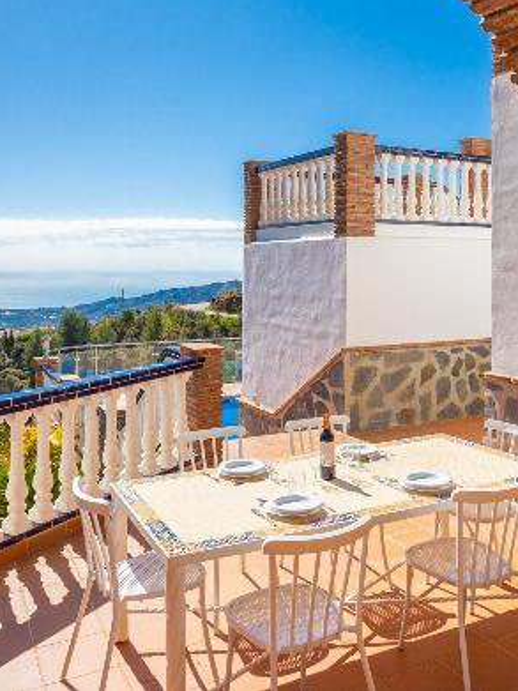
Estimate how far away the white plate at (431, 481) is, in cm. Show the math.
Edge pixels: (400, 480), (455, 485)
True size ≈ 27.6 cm
Apparent size = √((455 − 400)² + (485 − 480)²) = 55 px
Focal length ≈ 670 px
Depth = focal length × true size / apparent size = 670 × 27.6 / 55 = 336.2 cm
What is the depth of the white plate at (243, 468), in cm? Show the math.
Edge pixels: (217, 470), (268, 470)
True size ≈ 26.6 cm
Apparent size = 268 − 217 = 51 px
Depth = focal length × true size / apparent size = 670 × 26.6 / 51 = 349.5 cm
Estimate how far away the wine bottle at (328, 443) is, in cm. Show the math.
Edge pixels: (326, 413), (328, 481)
True size ≈ 35.5 cm
Apparent size = √((328 − 326)² + (481 − 413)²) = 68 px
Depth = focal length × true size / apparent size = 670 × 35.5 / 68 = 349.8 cm
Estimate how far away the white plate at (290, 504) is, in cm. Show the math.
Edge pixels: (263, 508), (323, 504)
True size ≈ 26.8 cm
Apparent size = √((323 − 263)² + (508 − 504)²) = 60 px
Depth = focal length × true size / apparent size = 670 × 26.8 / 60 = 299.3 cm
